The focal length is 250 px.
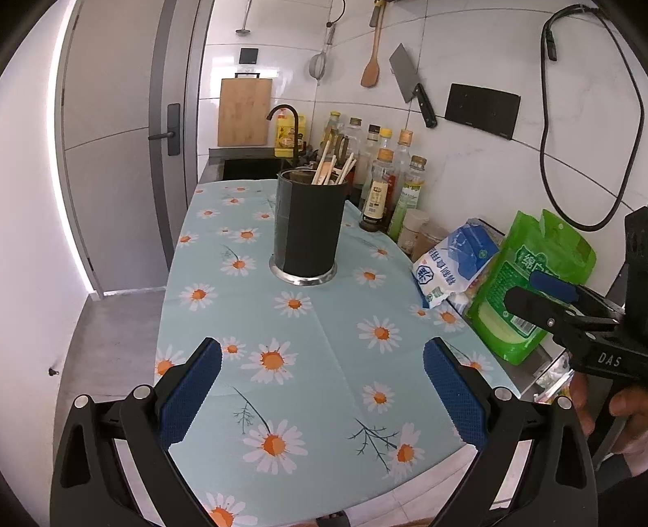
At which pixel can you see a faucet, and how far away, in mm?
(296,131), 1072 mm

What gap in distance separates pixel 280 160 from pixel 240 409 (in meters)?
1.189

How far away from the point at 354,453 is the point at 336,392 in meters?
0.076

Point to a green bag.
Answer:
[501, 291]

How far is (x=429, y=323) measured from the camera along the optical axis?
14.60 inches

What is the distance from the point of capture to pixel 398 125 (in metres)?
0.589

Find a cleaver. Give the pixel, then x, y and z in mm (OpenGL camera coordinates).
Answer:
(411, 89), at (218, 437, -495)

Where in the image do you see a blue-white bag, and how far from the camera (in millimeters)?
(453, 263), 410 millimeters

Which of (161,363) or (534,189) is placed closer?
(161,363)

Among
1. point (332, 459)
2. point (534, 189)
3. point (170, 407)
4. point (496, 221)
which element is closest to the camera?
point (170, 407)

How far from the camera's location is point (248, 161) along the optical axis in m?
1.139

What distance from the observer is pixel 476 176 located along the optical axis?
40.0 centimetres

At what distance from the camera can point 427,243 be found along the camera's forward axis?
462mm

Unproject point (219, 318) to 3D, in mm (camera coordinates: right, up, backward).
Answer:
(-145, -76, -323)

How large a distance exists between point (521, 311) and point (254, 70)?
1355mm

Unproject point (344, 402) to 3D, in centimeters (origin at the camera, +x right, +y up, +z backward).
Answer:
(2.2, -15.3, -24.9)

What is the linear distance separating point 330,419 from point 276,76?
136.1 cm

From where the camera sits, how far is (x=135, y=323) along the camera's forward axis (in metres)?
1.237

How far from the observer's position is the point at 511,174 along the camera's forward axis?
0.325 metres

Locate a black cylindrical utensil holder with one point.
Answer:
(308,224)

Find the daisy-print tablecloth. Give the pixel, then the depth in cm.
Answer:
[323, 348], 31.0 cm

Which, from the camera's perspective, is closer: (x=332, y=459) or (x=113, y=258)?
(x=332, y=459)

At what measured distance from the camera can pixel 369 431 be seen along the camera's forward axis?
0.724ft
